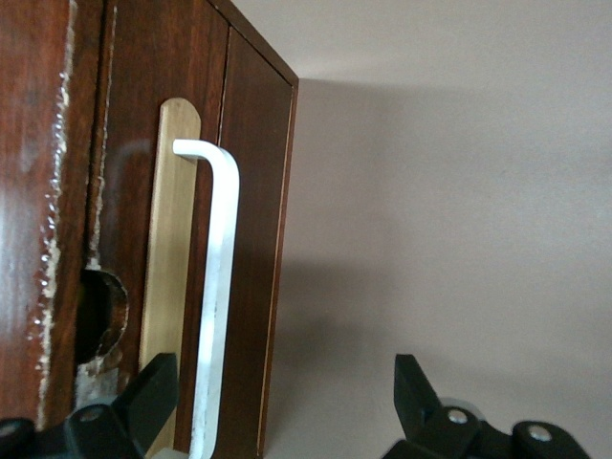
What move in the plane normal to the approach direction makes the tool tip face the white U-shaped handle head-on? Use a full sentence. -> To face the white U-shaped handle head-on, the hand should translate 28 mm to the left and 86 mm up.
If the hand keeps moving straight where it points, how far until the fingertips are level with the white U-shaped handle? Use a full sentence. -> For the fingertips to be even with the white U-shaped handle, the arm must advance 17 mm.
